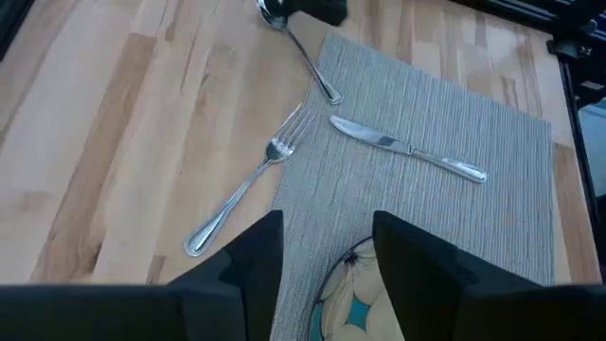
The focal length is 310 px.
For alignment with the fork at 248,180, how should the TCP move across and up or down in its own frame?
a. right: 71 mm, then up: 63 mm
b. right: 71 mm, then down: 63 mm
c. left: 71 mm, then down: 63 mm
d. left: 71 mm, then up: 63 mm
c
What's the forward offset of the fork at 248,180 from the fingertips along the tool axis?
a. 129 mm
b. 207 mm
b
